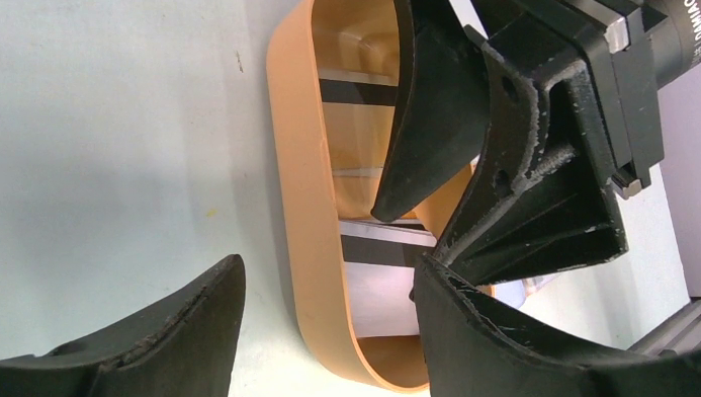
Depth to the spot at pixel 58,356, please. A rough figure will do. Write numbers in words.
Answer: sixty-five millimetres
Roughly how much farther back than the spot at pixel 485,379 is the spot at pixel 196,225? A rough figure will do. Write numbers in words.
Answer: ninety-eight millimetres
For this image, is the camera closer to the spot at pixel 108,123 or not, when compared with the spot at pixel 262,137? Yes or no?
Answer: yes
For this image, determine the depth of the spot at pixel 595,337. A rough figure will do. Write numbers in words.
Answer: three hundred ninety-two millimetres
How far would I have to move to get from the spot at pixel 66,153 to the spot at pixel 108,123 in a straight line? A rough figure will do. Write numbers in words.
Answer: nineteen millimetres
Please report the distance between the lens and the spot at pixel 66,153. A rough figure will do. Write numbers in words.
Answer: one hundred fifty-one millimetres
